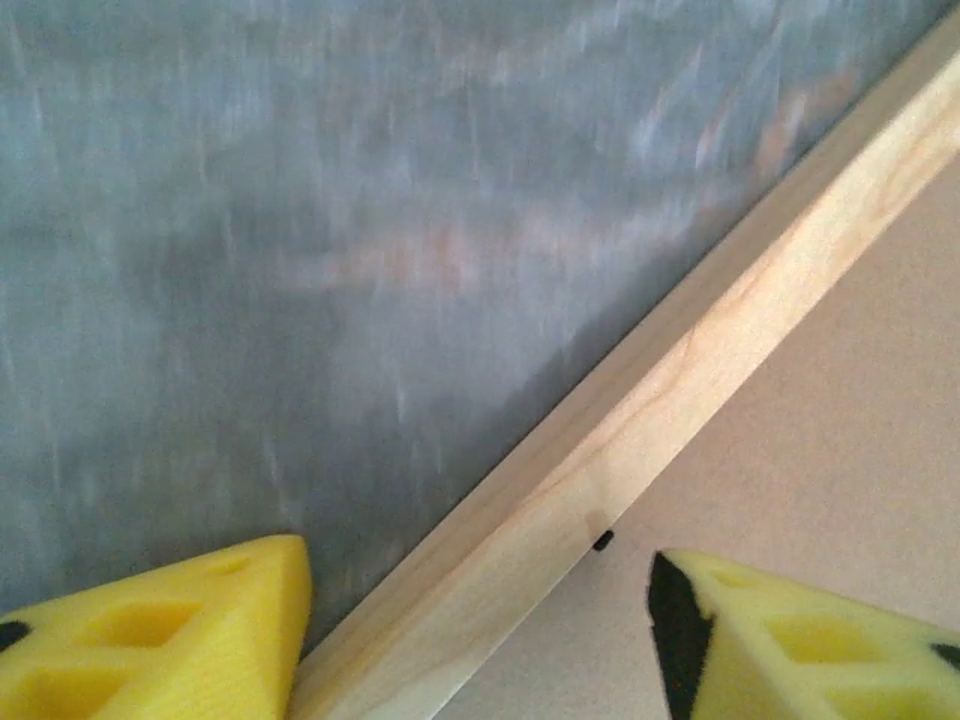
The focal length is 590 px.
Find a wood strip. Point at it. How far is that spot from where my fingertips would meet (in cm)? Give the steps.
Where the fingertips would meet: at (480, 579), depth ≈ 9.4 cm
Wood strip: at (705, 345), depth ≈ 10.2 cm
Ahead = object depth - fingertip depth = 10.2 - 9.4 = 0.8 cm
Right of the fingertips ≈ 3.9 cm
Down from the fingertips ≈ -3.7 cm
Distance = √(ahead² + right² + down²) = √(0.8² + 3.9² + (-3.7)²) = 5.4 cm
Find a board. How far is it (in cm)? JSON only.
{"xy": [840, 452], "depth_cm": 13.4}
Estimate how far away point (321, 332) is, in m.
0.091
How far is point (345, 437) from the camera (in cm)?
9.4
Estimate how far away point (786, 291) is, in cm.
10.7
